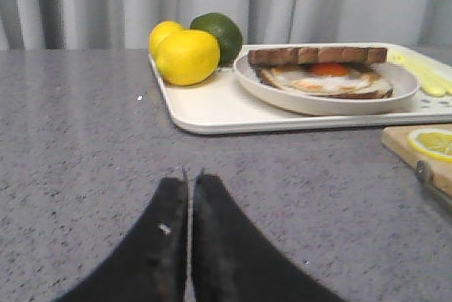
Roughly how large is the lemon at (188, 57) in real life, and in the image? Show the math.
True size ≈ 7.4 cm
Edges: (156, 57), (219, 57)
Size in pixels = 219 − 156 = 63 px
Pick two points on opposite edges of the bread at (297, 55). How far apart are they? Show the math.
True size ≈ 15.1 cm
Edges: (248, 57), (386, 53)
Size in pixels = √((386 − 248)² + (57 − 53)²) = 138 px
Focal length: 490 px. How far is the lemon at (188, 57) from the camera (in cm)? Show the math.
Depth = focal length × true size / size in pixels = 490 × 7.4 / 63 = 57.6 cm
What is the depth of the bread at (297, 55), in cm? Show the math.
Depth = focal length × true size / size in pixels = 490 × 15.1 / 138 = 53.6 cm
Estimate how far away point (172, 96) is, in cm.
53.5
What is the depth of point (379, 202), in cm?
34.9
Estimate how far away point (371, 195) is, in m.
0.358
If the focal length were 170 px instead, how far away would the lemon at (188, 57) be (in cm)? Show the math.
Depth = focal length × true size / size in pixels = 170 × 7.4 / 63 = 20.0 cm
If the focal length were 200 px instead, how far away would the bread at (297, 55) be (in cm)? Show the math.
Depth = focal length × true size / size in pixels = 200 × 15.1 / 138 = 21.9 cm
